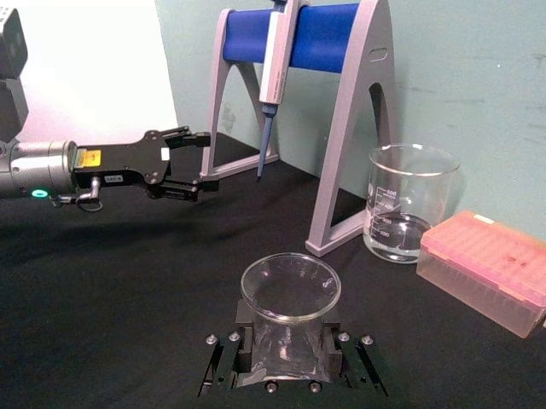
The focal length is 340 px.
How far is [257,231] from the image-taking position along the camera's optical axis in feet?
1.509

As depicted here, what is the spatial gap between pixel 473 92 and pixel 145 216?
1.492 ft

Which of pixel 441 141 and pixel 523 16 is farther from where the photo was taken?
pixel 441 141

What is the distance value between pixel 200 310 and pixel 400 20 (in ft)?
1.311

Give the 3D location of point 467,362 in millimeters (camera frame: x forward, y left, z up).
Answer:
(279, -165, -133)

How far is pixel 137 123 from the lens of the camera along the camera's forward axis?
1.042 meters

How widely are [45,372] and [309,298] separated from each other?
265 mm

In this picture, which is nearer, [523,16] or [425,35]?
[523,16]

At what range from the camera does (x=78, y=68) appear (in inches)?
35.37

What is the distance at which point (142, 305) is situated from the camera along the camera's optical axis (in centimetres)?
34.8

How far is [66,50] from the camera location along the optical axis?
868 mm

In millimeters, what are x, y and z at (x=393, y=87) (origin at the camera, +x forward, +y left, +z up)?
(376, -138, 132)

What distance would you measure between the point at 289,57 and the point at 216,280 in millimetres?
279

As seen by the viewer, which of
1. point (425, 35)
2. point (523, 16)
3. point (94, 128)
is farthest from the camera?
point (94, 128)

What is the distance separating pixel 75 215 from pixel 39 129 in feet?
1.803

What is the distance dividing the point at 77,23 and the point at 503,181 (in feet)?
3.302

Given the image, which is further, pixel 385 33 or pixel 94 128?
pixel 94 128

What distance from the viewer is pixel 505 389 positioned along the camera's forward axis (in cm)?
25.8

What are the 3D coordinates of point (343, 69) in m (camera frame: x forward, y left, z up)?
(0.343, -0.074, 0.139)

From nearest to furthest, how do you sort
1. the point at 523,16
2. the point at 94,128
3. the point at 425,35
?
the point at 523,16 → the point at 425,35 → the point at 94,128

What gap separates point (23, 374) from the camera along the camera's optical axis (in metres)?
0.285

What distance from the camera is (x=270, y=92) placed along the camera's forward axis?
1.353 feet

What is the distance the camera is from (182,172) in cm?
65.3
